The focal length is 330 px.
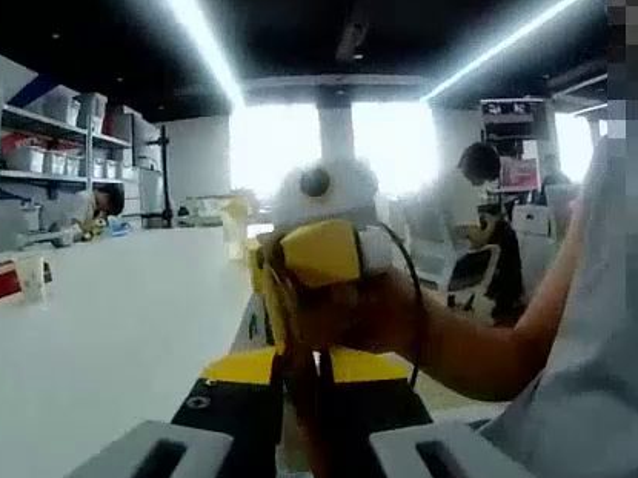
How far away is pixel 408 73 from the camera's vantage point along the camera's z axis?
4.372 meters

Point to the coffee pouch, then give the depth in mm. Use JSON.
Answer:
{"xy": [305, 420], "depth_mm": 102}

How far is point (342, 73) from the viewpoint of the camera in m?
4.301

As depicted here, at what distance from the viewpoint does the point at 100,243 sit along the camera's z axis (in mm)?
1258

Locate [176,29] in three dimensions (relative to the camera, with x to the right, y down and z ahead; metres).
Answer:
(-1.436, -2.037, 2.530)

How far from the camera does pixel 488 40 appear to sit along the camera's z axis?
118.38 inches

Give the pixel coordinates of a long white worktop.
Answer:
(29, 365)

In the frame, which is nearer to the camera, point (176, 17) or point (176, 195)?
point (176, 17)

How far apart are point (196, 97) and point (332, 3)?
9.400 feet

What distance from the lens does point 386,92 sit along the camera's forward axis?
482.6cm

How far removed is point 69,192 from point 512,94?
21.202ft

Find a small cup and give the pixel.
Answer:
[29, 275]

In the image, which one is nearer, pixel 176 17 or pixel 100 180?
pixel 176 17

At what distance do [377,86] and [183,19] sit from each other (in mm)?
3364

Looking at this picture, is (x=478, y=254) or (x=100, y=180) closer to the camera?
(x=478, y=254)

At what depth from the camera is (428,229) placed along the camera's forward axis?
1820 mm

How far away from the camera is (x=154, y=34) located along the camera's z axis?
2517 millimetres

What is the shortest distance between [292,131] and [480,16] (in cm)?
320.3

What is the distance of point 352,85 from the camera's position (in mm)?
4595

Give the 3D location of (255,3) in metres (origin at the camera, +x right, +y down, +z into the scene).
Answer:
(-0.577, -2.125, 2.376)
